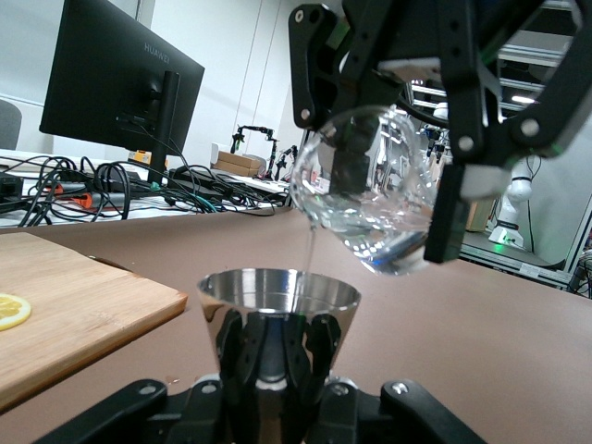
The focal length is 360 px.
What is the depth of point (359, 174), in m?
0.165
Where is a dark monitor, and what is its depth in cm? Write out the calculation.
Pixel: (111, 88)
Opposite edges: (112, 145), (137, 21)
Size in the image = √((137 − 112)² + (145 − 21)²) = 126 px
Physical size ≈ 31.8 cm
Distance from the camera = focal length × physical size / size in the image = 360 × 31.8 / 126 = 90.9 cm
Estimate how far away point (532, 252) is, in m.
2.207
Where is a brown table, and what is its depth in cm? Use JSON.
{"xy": [499, 342], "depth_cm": 52.9}
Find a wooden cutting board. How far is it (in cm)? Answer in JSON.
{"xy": [82, 319], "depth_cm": 28.7}
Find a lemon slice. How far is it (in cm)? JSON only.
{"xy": [12, 312], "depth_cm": 26.6}
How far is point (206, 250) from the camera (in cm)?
60.6
